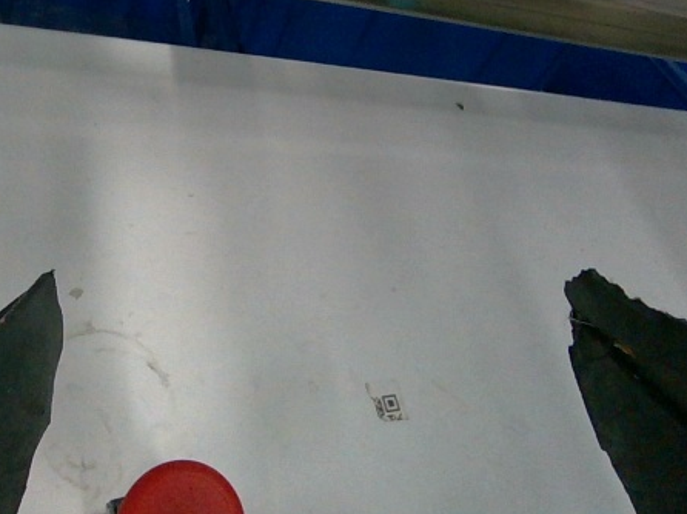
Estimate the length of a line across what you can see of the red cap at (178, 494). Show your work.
True size: about 3.2 cm
Edge pixels: (127, 494), (236, 494)
Size in pixels = 236 - 127 = 109 px
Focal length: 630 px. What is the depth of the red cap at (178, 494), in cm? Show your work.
Depth = focal length * true size / size in pixels = 630 * 3.2 / 109 = 18.5 cm
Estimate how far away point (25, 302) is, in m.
0.09
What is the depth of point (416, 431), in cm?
29.5
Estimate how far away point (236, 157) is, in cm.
36.1
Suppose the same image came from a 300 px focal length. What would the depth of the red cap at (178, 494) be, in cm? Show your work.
Depth = focal length * true size / size in pixels = 300 * 3.2 / 109 = 8.8 cm
